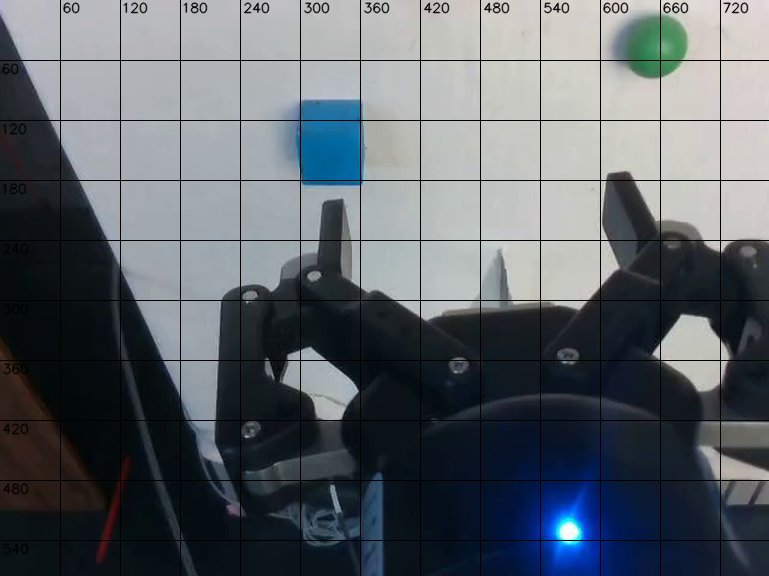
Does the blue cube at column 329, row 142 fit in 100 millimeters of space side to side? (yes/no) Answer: yes
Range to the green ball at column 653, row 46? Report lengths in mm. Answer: 519 millimeters from the camera.
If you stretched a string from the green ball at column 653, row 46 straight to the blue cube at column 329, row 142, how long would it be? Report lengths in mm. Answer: That's roughly 242 millimeters.
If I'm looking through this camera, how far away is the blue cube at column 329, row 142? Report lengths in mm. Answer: I'd say 557 millimeters.
